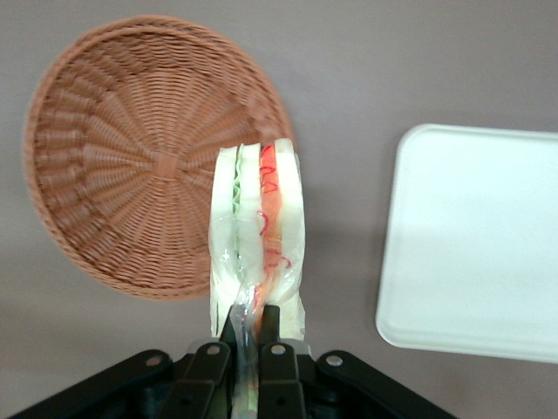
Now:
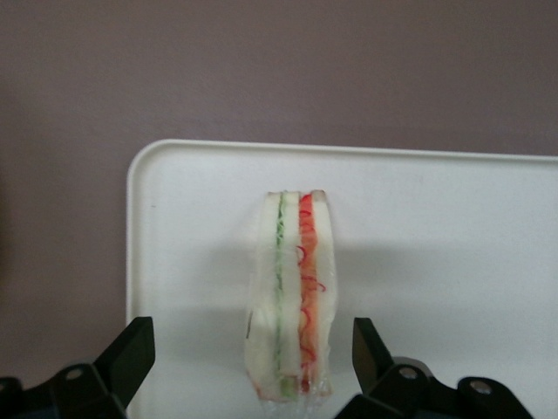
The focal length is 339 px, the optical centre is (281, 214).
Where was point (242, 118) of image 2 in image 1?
[478, 109]
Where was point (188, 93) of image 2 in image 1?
[441, 89]
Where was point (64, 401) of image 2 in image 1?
on the gripper
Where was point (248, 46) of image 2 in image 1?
[490, 56]
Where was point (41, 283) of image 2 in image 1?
[323, 217]
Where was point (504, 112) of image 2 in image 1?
out of view
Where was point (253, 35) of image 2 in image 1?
[494, 47]
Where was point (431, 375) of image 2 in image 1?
on the gripper
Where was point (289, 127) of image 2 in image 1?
[512, 116]
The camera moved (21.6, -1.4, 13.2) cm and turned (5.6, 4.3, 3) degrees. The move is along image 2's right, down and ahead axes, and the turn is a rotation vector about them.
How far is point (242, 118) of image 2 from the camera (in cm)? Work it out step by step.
Match in image 1: (478, 109)
Lens distortion: small
With the camera's turn undone = (478, 109) rotated by (-5.6, -4.3, -3) degrees = (436, 139)
Parallax in x = 436 - 242 = 194 px
Pixels from centre = 436 - 281 = 155 px
Depth = (focal length × move right - pixels from centre × move ahead) / parallax = (339 × 21.6 - 155 × 13.2) / 194 = (7322.4 - 2046) / 194 = 5276.4 / 194 = 27.2 cm
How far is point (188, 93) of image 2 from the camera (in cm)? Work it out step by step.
Match in image 1: (441, 89)
Lens distortion: small
With the camera's turn undone = (441, 89) rotated by (-5.6, -4.3, -3) degrees = (401, 122)
Parallax in x = 401 - 188 = 213 px
Pixels from centre = 401 - 281 = 120 px
Depth = (focal length × move right - pixels from centre × move ahead) / parallax = (339 × 21.6 - 120 × 13.2) / 213 = (7322.4 - 1584) / 213 = 5738.4 / 213 = 26.9 cm
